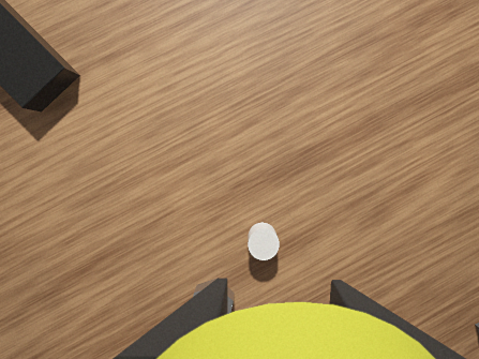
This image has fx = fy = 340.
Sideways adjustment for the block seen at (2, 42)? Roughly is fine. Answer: 17 cm left
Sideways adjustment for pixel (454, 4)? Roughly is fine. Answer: 14 cm right
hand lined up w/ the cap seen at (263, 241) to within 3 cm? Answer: yes
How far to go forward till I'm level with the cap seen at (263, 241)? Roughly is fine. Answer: about 8 cm
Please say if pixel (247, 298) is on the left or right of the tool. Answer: left
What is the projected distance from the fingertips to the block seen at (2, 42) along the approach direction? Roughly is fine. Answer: about 10 cm
